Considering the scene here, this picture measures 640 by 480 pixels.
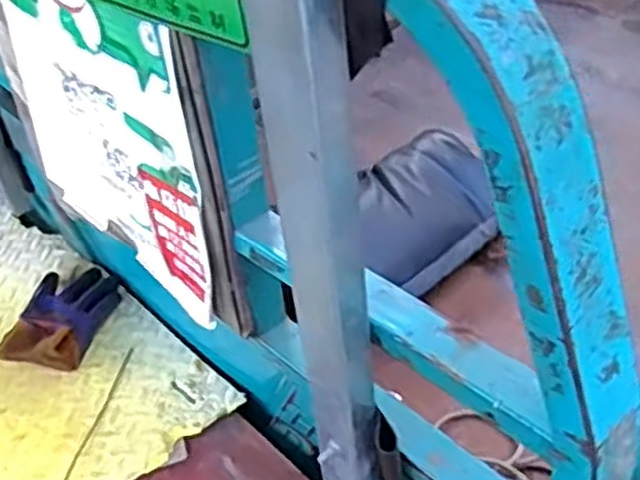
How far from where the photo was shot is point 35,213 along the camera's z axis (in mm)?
1195

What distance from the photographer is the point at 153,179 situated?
70.6 cm

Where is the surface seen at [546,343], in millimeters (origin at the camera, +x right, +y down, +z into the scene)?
(122, 57, 437)

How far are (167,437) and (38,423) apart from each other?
0.525 ft

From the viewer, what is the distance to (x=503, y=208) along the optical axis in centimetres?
40.7

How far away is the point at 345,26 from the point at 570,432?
0.846 feet

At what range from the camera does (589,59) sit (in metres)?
1.596

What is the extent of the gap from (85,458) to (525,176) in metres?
0.631

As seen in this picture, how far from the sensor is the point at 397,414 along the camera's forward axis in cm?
64.6

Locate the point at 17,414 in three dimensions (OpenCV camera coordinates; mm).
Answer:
(-357, 206, 900)

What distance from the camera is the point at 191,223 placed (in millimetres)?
688

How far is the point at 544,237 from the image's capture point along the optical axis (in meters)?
0.398

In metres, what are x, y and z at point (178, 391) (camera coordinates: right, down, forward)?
(-0.165, 0.177, 0.902)

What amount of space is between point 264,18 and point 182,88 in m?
0.177

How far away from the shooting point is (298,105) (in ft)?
1.450

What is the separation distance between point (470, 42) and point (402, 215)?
0.773 m

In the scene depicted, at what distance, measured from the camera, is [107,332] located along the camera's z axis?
0.983 metres
